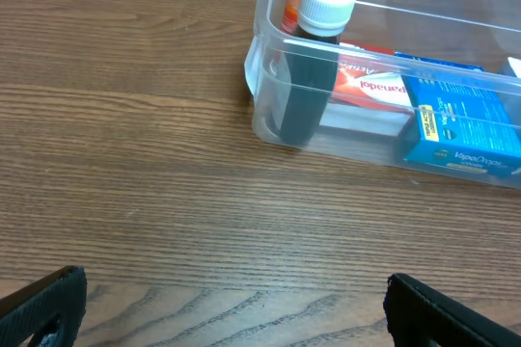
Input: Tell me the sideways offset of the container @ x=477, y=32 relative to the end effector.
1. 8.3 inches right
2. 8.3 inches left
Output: 1
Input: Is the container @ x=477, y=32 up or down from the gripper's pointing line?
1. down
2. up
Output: 2
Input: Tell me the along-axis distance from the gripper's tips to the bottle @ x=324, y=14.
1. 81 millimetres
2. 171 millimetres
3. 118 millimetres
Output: 3
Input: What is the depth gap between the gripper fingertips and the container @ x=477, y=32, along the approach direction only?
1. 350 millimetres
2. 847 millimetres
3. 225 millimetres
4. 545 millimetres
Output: 3
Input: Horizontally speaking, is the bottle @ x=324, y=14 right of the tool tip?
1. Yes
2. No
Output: 1
